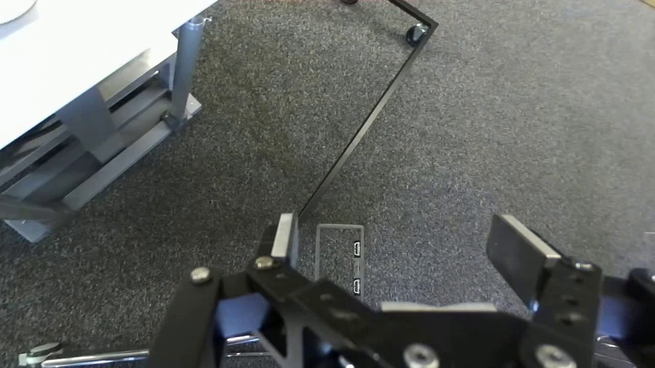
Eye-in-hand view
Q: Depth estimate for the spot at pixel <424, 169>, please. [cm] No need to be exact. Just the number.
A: 160
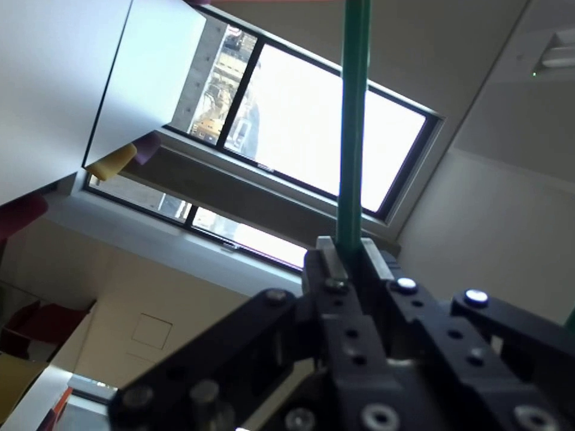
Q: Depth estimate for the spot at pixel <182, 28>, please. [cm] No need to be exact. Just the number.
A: 223
